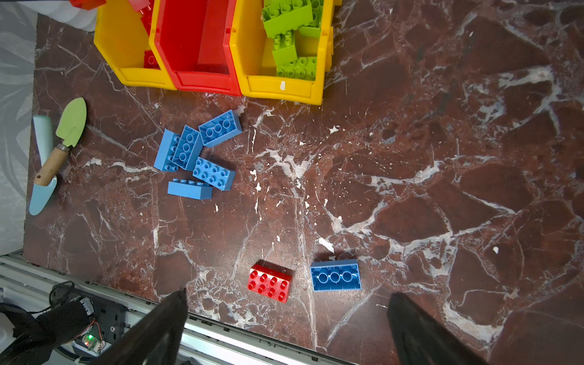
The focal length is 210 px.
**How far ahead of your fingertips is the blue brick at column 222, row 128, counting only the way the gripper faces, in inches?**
10.6 in.

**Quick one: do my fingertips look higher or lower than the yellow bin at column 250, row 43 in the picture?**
Lower.

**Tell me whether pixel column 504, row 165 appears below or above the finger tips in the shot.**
Above.

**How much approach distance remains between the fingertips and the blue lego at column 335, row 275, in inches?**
5.5 in.

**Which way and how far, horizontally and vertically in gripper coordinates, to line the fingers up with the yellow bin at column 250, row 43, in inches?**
Left by 1.7 in, then up by 4.8 in.

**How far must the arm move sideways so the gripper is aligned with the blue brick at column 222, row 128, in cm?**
Left by 9.5 cm.

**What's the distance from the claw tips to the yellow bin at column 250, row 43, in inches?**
11.9 in.

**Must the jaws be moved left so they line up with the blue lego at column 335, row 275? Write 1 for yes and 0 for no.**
0

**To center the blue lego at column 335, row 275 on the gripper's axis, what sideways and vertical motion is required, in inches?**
Right by 2.9 in, then down by 5.8 in.

